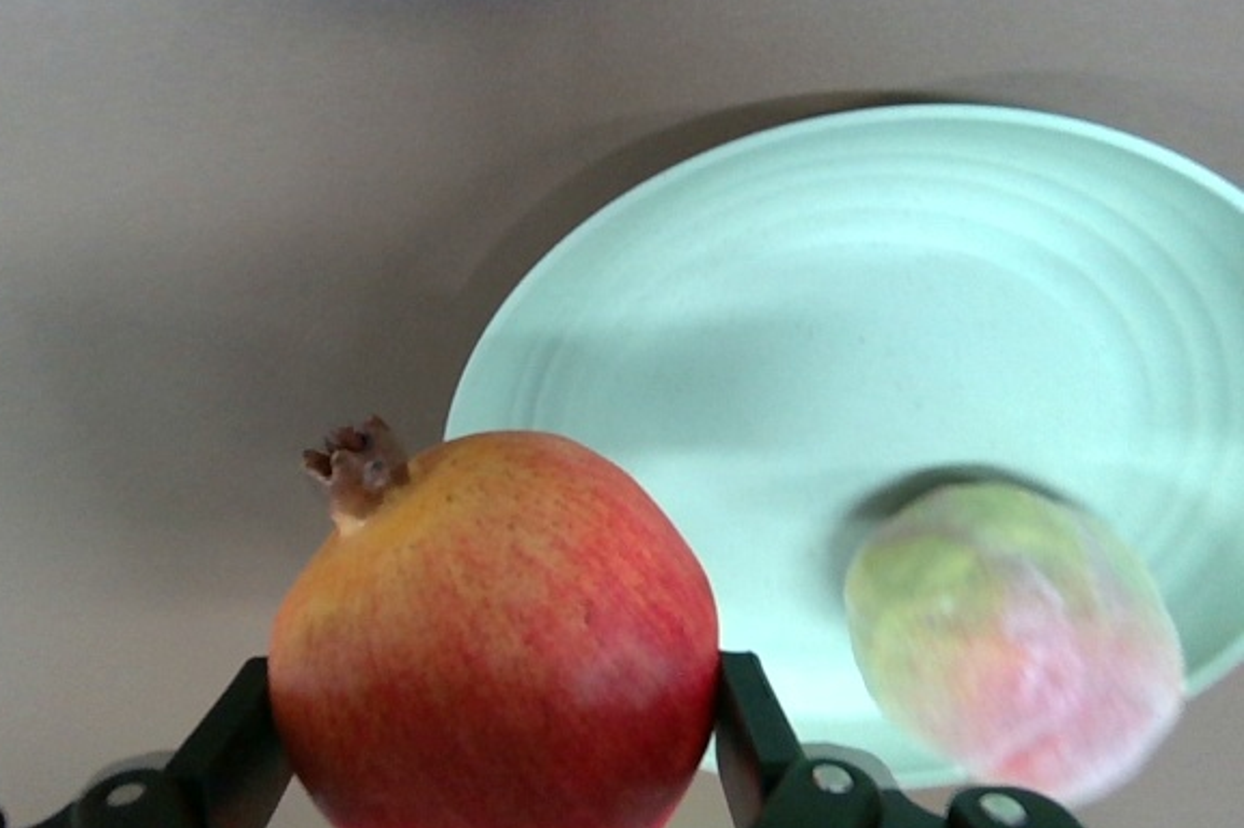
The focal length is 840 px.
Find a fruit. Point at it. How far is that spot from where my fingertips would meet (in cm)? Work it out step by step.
Where the fingertips would meet: at (504, 680), depth: about 16.4 cm
Fruit: at (494, 652), depth: about 11.6 cm
Forward = object depth - fingertip depth = 11.6 - 16.4 = -4.8 cm
Right of the fingertips: about 0.2 cm
Down from the fingertips: about -2.1 cm
Distance = sqrt(forward^2 + right^2 + down^2) = sqrt((-4.8)^2 + 0.2^2 + (-2.1)^2) = 5.2 cm
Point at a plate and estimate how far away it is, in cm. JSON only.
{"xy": [852, 307], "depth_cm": 20.8}
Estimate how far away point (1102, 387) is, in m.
0.211
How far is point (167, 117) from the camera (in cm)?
20.6
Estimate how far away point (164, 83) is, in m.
0.201
